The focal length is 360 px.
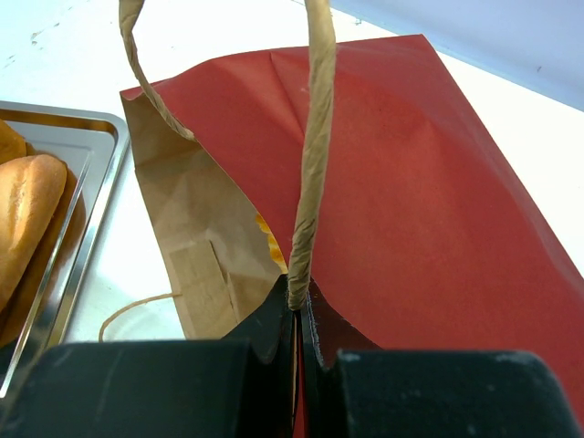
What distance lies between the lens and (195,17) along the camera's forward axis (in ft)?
1.54

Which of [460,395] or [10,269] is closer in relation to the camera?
[460,395]

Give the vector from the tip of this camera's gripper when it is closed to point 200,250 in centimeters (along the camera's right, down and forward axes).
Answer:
(-9.8, 0.8, 21.1)

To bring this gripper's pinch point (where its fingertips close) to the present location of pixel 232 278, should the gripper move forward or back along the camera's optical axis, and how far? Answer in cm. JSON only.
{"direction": "forward", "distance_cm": 20.0}

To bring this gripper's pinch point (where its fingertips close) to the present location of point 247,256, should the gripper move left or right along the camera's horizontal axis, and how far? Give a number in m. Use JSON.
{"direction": "left", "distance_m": 0.050}

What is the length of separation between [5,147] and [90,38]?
18.2cm

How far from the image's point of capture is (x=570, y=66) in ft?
1.29

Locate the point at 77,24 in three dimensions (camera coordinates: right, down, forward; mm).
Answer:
(-293, -264, 467)

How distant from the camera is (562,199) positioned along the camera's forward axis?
383 mm

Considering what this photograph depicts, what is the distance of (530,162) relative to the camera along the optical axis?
0.40m

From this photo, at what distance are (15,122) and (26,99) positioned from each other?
1.34 inches

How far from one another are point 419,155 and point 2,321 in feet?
1.41

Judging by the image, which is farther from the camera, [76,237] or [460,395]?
[76,237]

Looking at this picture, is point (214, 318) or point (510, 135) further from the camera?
point (510, 135)

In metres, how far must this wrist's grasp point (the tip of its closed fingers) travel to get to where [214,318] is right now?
0.22

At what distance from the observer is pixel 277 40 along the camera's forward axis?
457 millimetres

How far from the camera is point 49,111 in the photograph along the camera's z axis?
16.13 inches

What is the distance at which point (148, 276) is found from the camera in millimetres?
359

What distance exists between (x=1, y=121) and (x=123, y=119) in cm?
12.1

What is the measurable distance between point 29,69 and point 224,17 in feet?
0.83

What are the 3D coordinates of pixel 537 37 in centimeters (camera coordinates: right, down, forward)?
(25.9, -20.3, 38.6)

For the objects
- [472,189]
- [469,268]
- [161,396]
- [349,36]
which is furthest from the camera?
[349,36]

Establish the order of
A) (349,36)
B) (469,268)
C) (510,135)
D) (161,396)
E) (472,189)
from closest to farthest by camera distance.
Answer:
(161,396) < (469,268) < (472,189) < (510,135) < (349,36)

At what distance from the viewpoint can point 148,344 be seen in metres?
0.03

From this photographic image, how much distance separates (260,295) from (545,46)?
16.03 inches

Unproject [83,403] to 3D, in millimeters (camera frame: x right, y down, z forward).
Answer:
(-18, 15, 30)

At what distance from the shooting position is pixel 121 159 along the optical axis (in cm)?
39.7
